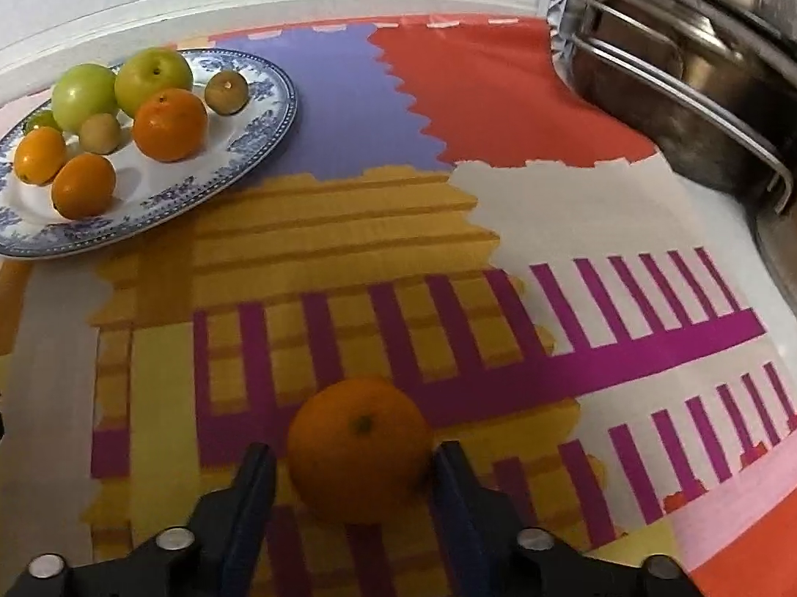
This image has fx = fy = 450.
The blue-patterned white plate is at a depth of 21.3 centimetres.
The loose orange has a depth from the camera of 10.7 centimetres.
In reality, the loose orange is 4.0 centimetres wide.
